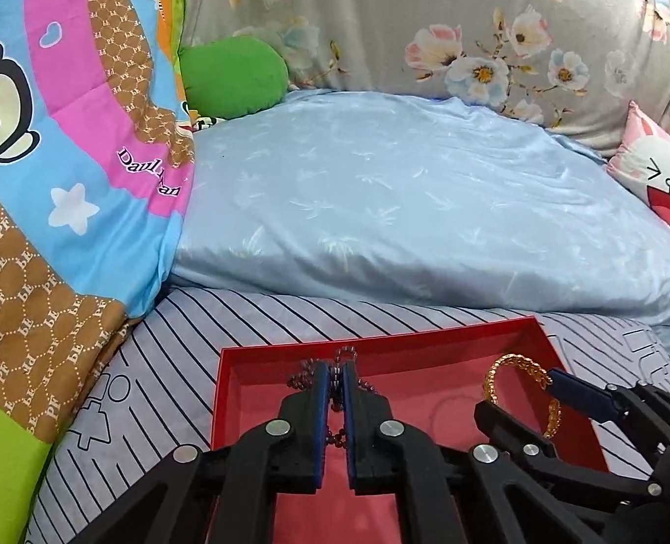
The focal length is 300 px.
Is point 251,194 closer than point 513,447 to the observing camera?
No

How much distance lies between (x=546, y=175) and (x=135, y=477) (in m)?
0.774

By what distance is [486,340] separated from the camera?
0.211 m

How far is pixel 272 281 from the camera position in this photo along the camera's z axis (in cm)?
28.7

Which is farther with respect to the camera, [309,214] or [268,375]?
[309,214]

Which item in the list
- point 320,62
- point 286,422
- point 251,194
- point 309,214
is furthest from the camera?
point 320,62

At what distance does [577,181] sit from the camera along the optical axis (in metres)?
0.520

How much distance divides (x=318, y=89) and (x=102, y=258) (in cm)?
84.6

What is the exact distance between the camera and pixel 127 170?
1.017 ft

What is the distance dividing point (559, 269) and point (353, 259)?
235mm

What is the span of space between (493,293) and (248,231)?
25.2cm

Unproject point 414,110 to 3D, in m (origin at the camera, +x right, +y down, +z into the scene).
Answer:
(0.215, -0.445, 0.726)

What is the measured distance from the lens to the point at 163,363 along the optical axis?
220 millimetres

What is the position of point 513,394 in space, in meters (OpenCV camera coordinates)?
(0.146, 0.097, 0.200)

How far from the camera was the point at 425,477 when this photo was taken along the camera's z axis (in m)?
0.052

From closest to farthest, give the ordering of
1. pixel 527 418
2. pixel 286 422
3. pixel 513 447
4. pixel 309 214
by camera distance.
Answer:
pixel 286 422 < pixel 513 447 < pixel 527 418 < pixel 309 214

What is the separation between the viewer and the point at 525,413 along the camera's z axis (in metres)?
0.185

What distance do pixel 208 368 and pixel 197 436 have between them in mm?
58

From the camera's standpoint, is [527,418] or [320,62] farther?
[320,62]

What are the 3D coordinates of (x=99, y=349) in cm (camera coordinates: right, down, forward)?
(-19.4, 6.0, 18.7)

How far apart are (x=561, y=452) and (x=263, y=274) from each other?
304 millimetres

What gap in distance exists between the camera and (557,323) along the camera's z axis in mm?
250

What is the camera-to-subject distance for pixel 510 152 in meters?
0.566
